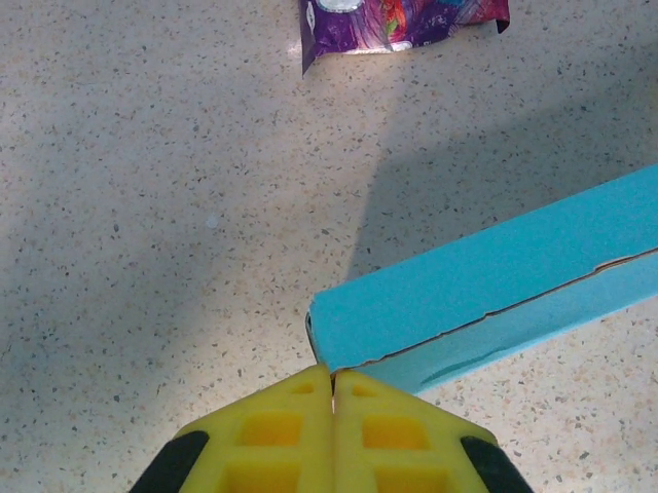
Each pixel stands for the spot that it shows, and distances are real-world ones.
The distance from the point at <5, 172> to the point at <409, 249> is 28.1 cm.
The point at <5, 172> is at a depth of 27.6 cm.
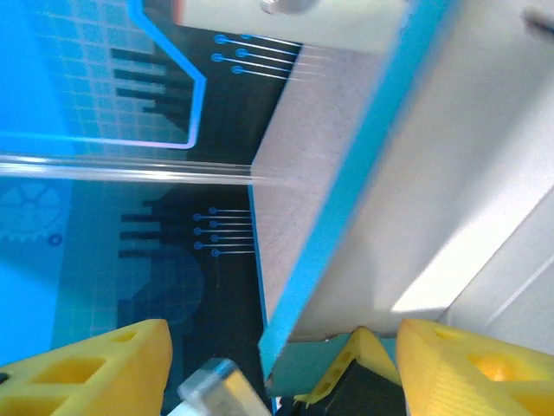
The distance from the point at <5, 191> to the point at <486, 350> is 90.5 cm.
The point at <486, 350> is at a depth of 7.1 cm.
